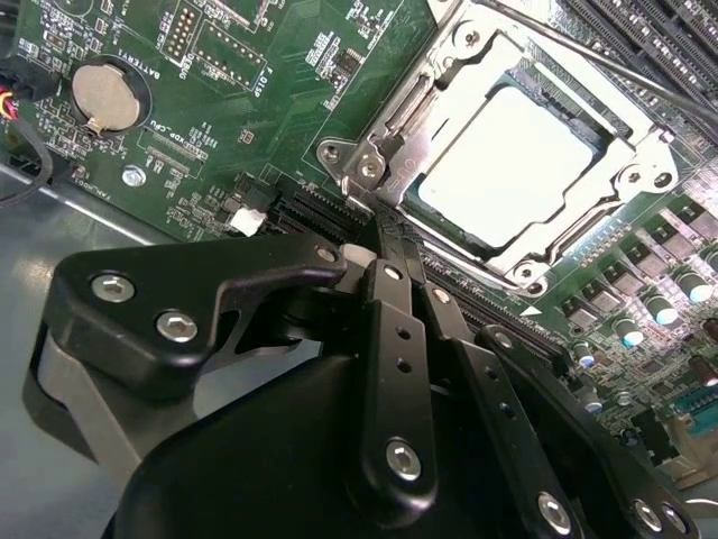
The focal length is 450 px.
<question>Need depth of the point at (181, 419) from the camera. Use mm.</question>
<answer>68 millimetres or so.</answer>
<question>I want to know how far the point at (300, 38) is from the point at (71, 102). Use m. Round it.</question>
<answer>Around 0.07 metres.</answer>
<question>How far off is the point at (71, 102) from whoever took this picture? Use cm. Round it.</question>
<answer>Maybe 14 centimetres.</answer>
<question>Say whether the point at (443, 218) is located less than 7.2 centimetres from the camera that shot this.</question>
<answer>No.</answer>
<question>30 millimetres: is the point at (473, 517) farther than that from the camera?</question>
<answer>Yes.</answer>
